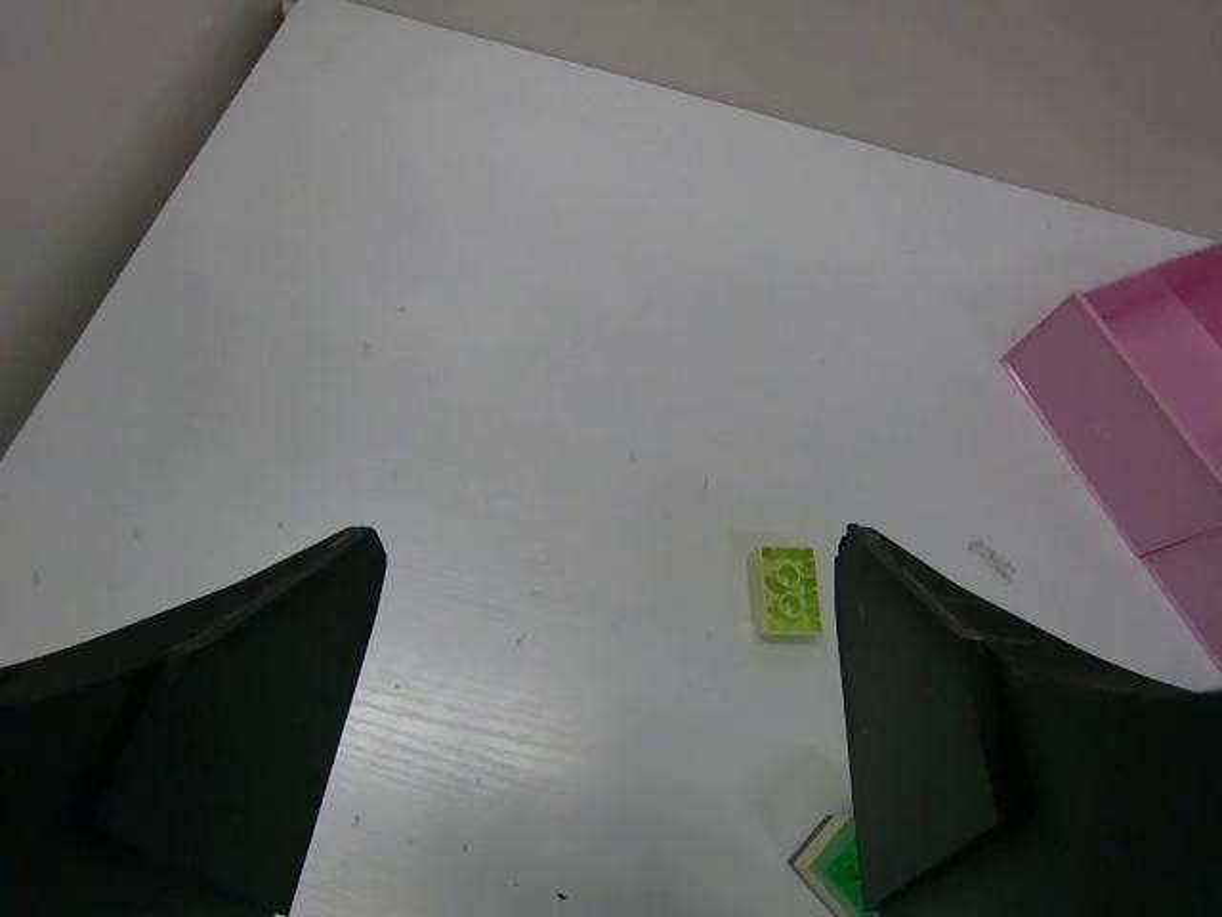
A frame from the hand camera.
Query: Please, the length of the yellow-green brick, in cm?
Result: 5.2
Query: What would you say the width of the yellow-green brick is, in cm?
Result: 3.6
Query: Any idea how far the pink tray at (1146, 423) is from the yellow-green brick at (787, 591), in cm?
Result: 22.9
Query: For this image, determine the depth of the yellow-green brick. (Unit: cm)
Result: 39.5
